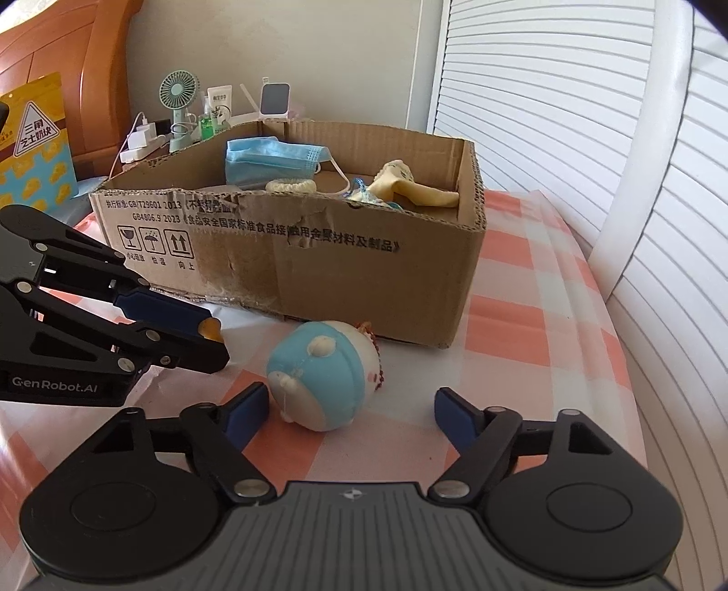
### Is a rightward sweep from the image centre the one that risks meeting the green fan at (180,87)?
no

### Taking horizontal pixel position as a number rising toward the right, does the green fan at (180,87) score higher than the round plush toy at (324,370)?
no

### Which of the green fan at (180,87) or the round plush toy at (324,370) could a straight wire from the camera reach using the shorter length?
the round plush toy

